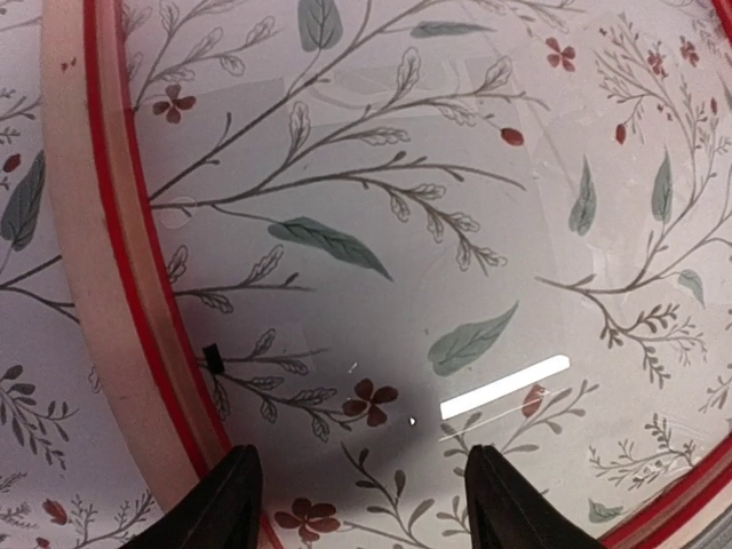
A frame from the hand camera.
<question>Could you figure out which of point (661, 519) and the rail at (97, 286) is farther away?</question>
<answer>Point (661, 519).</answer>
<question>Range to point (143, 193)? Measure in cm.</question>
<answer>9.4 centimeters.</answer>
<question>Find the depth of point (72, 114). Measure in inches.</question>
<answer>2.9 inches.</answer>
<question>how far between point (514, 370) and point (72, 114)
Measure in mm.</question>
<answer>145 millimeters.</answer>
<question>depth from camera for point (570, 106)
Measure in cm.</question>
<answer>11.3 centimeters.</answer>
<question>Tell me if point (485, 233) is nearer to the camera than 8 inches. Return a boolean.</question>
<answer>True</answer>
